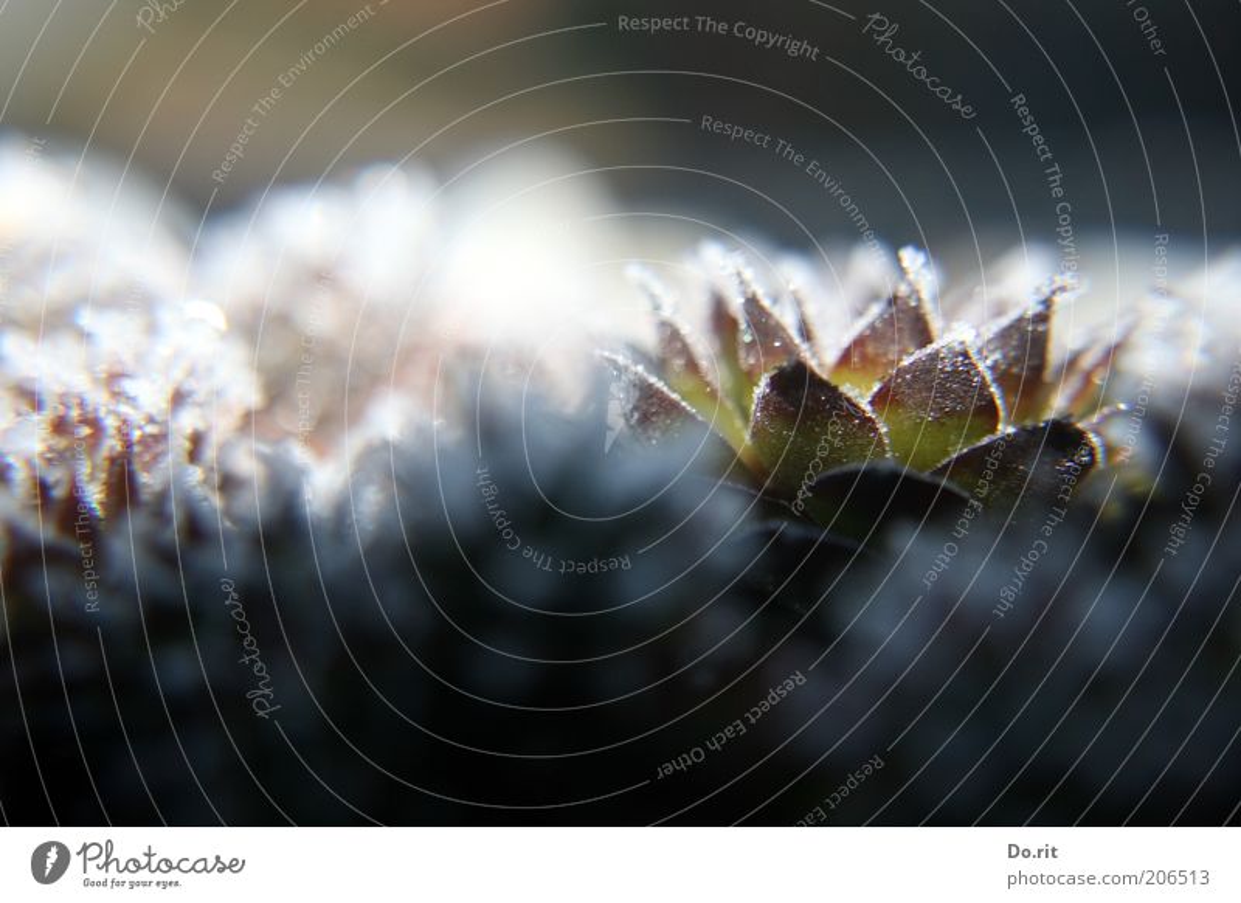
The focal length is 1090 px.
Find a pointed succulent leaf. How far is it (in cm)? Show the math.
Position in the image: (1026, 466)
Edge pixels: (934, 473), (1100, 452)
Apparent size = √((1100 - 934)² + (473 - 452)²) = 167 px
Actual size ≈ 1.0 cm
Distance = focal length · actual size / apparent size = 1090 · 1.0 / 167 = 6.5 cm
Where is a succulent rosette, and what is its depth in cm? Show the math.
Position in the image: (874, 402)
Edge pixels: (622, 384), (1102, 416)
Apparent size = √((1102 - 622)² + (416 - 384)²) = 481 px
Actual size ≈ 3.0 cm
Distance = focal length · actual size / apparent size = 1090 · 3.0 / 481 = 6.8 cm
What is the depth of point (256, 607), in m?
0.075
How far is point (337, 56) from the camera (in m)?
0.089
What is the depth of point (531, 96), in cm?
9.6
